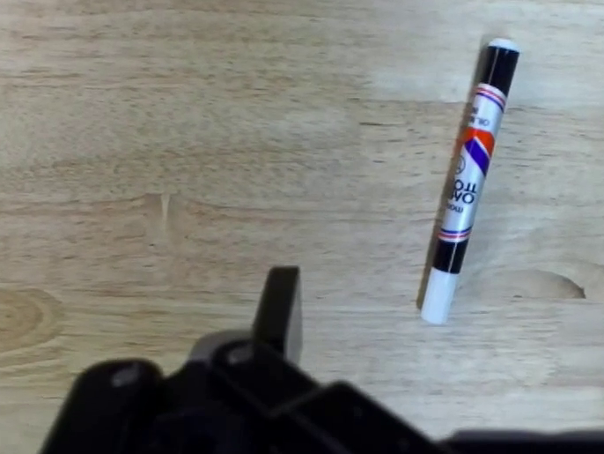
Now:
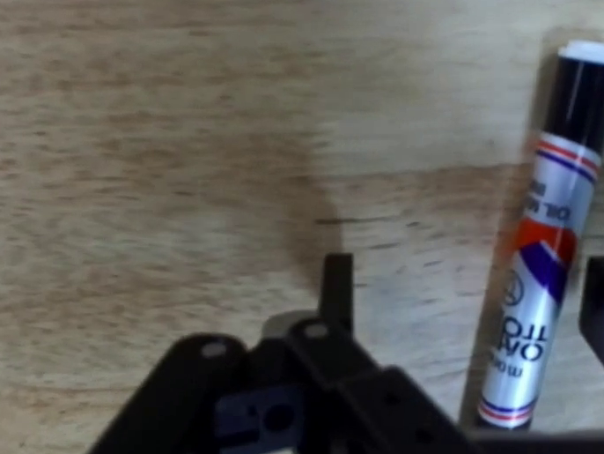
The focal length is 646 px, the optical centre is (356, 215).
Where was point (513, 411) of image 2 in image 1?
[457, 232]
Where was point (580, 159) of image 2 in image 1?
[495, 95]
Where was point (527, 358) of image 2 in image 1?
[466, 201]
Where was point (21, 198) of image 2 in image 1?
[213, 95]
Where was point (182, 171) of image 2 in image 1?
[296, 89]
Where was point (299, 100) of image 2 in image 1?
[359, 58]
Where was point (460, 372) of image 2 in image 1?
[431, 219]
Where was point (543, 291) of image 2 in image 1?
[476, 165]
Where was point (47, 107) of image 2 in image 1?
[235, 49]
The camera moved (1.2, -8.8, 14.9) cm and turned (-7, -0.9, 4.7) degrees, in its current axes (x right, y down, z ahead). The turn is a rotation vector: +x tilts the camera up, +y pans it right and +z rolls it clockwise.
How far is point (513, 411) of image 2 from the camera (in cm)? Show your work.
Same point in image 1: (457, 232)
Lens distortion: small
With the camera's turn undone = (457, 232) rotated by (7, 0.9, -4.7) degrees = (466, 144)
Disparity in y = 144 − 411 = -267 px
Pixels from centre = 144 − 215 = -71 px
Depth = (focal length × move down − pixels from centre × move ahead) / disparity = (646 × (-8.8) − (-71) × 14.9) / (-267) = (-5684.8 − (-1057.9)) / (-267) = -4626.9 / (-267) = 17.3 cm
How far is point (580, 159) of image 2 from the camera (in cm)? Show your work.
Same point in image 1: (495, 95)
Lens distortion: small
With the camera's turn undone = (495, 95) rotated by (7, 0.9, -4.7) degrees = (496, -1)
Disparity in y = -1 − 159 = -160 px
Pixels from centre = -1 − 215 = -216 px
Depth = (focal length × move down − pixels from centre × move ahead) / disparity = (646 × (-8.8) − (-216) × 14.9) / (-160) = (-5684.8 − (-3218.4)) / (-160) = -2466.4 / (-160) = 15.4 cm
